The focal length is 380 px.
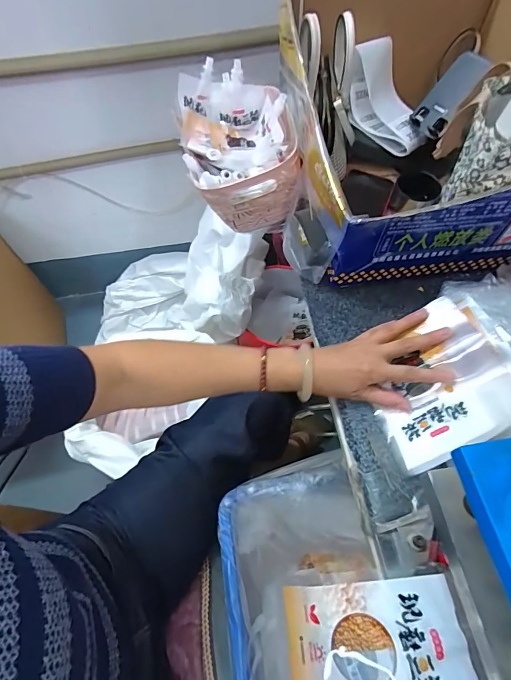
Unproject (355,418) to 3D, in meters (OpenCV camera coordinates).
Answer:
(0.121, 0.095, 0.456)

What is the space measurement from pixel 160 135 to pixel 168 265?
386 millimetres

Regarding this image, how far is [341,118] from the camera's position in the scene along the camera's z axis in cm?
55.9

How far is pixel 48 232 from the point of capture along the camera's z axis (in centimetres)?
110.6

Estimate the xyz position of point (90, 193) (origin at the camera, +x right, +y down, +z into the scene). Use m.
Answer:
(-0.448, -0.397, 1.019)

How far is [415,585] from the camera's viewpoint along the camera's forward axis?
32.4 centimetres

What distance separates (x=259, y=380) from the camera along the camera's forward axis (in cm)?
43.2

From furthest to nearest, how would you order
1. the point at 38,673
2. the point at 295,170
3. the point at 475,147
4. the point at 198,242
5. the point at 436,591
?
1. the point at 198,242
2. the point at 295,170
3. the point at 475,147
4. the point at 436,591
5. the point at 38,673

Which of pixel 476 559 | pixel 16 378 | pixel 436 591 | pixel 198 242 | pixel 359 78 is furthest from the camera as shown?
pixel 198 242

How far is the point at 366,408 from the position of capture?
1.508 ft

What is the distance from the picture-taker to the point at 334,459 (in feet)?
1.847

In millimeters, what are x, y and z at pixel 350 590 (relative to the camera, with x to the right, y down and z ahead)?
(83, 218, 327)

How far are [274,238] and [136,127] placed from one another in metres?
0.460

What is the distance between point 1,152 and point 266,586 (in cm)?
108.8

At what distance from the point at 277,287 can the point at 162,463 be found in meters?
0.644

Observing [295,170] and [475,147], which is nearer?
[475,147]

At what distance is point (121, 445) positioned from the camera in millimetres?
820

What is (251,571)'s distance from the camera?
59.4 cm

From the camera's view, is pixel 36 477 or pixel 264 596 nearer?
pixel 264 596

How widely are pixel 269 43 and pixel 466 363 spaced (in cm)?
78.0

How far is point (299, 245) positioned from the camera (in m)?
0.534

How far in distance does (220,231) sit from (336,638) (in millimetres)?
786

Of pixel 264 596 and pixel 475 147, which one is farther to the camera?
pixel 264 596
